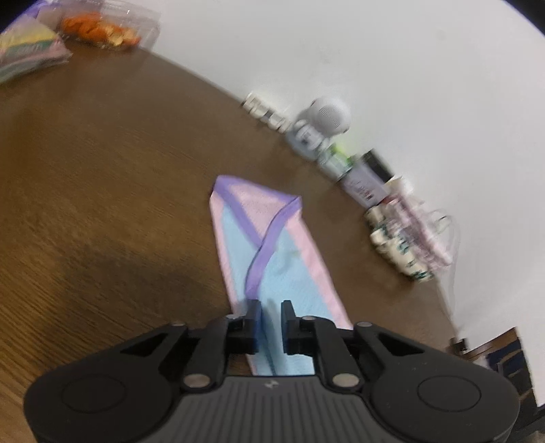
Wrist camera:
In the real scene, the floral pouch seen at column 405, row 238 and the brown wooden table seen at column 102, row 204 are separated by 0.425 m, point to point.
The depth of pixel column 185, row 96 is 0.326 m.
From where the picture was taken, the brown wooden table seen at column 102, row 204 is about 0.150 m away.
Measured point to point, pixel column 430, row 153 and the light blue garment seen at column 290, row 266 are 0.498 m apart.
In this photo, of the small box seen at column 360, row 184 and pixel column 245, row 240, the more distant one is the small box seen at column 360, row 184.
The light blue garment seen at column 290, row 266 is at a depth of 0.232 m.
